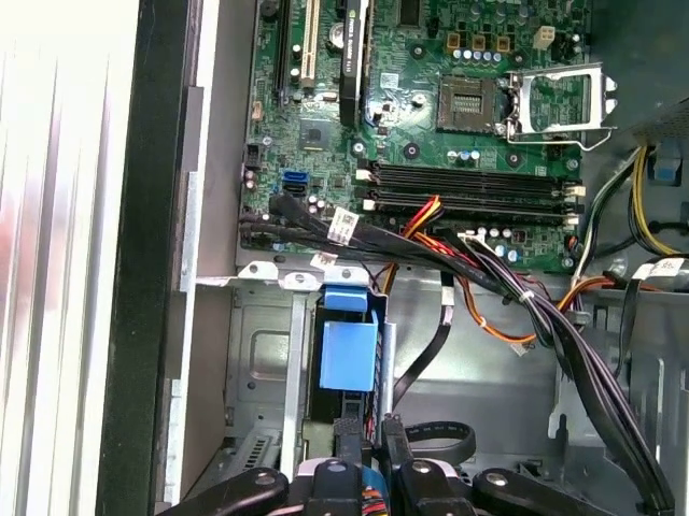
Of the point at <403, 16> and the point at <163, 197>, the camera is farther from the point at <403, 16>.
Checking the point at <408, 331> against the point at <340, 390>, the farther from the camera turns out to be the point at <408, 331>.
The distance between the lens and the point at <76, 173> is thirty-two centimetres.
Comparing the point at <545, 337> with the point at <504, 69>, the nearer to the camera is the point at <545, 337>.
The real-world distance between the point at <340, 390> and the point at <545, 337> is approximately fourteen centimetres.
